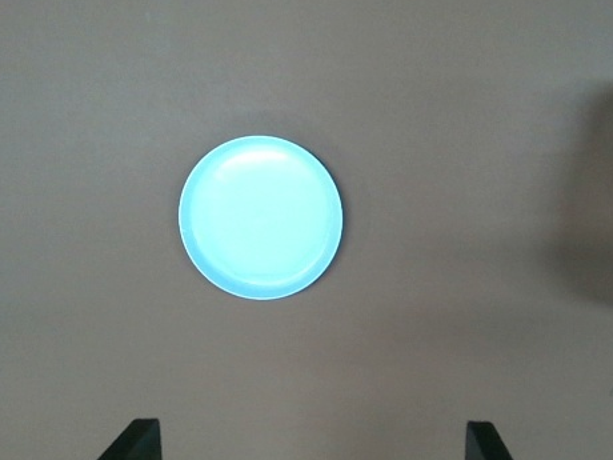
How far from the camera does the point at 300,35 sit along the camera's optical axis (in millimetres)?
581

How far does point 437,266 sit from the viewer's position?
0.595 m

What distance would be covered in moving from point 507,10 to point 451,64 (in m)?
0.083

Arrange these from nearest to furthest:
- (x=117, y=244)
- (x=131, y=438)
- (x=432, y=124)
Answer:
(x=131, y=438) → (x=432, y=124) → (x=117, y=244)

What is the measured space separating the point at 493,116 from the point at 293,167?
23.2 cm

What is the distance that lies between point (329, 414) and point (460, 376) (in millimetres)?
166

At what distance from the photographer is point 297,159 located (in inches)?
23.08

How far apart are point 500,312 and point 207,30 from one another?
46.5 cm

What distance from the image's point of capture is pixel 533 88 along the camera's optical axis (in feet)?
1.852

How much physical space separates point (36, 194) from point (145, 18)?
23.9 cm

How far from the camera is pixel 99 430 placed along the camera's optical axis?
0.654 metres

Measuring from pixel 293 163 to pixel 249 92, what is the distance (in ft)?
0.305

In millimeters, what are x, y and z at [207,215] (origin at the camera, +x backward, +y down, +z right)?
(-609, -16, -114)

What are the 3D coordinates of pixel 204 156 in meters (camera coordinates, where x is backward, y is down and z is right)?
(-0.606, -0.083, -0.116)

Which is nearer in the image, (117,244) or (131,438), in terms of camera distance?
(131,438)

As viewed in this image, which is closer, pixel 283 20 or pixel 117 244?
pixel 283 20

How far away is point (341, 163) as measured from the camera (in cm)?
59.2

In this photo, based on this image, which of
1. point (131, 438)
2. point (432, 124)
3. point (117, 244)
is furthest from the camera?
point (117, 244)

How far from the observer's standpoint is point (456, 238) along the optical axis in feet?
1.936

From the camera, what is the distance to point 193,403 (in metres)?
0.640

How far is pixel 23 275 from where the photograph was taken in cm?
64.0

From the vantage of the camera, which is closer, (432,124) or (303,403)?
(432,124)

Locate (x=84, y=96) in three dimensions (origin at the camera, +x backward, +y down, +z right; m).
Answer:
(-0.610, -0.150, -0.250)
